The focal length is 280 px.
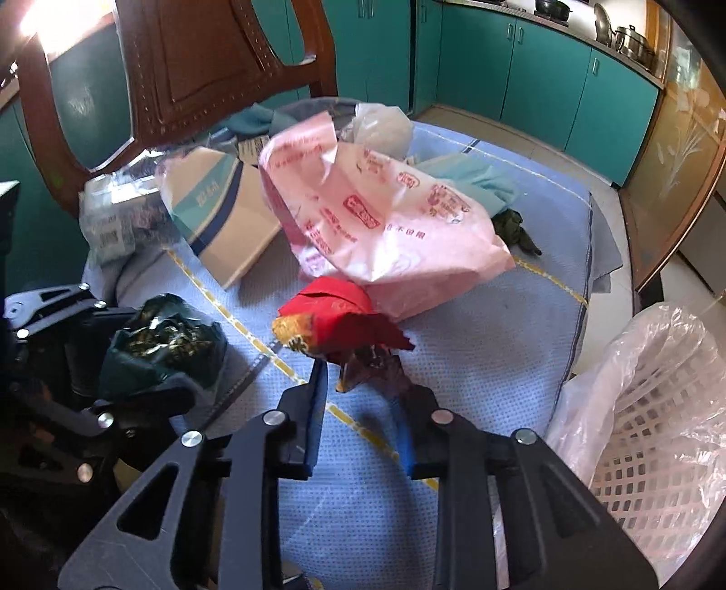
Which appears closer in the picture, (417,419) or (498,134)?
(417,419)

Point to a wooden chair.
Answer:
(190, 67)

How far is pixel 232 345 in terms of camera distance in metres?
0.157

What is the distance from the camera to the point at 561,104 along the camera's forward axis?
0.921m

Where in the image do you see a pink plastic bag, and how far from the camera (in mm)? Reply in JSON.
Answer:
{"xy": [377, 223], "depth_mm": 111}

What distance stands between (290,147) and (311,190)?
0.022 meters

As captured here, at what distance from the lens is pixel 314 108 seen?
0.324m

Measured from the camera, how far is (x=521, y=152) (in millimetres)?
1123

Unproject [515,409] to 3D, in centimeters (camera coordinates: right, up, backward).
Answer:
(8.2, -6.1, -12.2)

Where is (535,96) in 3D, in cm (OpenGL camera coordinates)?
(94.4, 106.6, -99.5)

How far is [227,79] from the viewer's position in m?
0.225

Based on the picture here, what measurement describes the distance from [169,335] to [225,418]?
0.184ft

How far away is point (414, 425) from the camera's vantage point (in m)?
0.075

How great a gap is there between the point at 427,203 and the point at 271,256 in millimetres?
126

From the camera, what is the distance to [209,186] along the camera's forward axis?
0.149 meters

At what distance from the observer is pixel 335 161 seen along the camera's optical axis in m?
0.105

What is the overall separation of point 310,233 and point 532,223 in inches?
7.79

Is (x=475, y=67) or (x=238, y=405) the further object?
(x=475, y=67)

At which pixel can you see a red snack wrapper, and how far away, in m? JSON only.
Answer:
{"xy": [339, 317], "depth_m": 0.076}

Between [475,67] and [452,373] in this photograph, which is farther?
[475,67]
